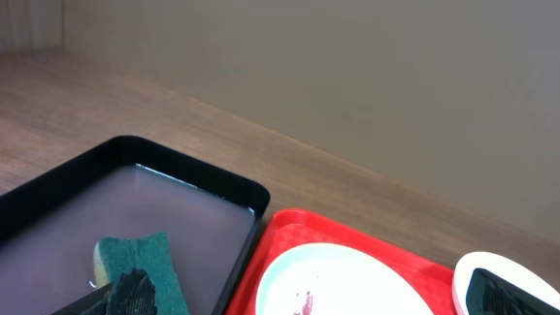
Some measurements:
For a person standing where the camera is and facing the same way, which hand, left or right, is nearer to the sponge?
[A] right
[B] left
[B]
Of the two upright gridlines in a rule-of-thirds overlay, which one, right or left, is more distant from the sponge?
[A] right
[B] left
[A]
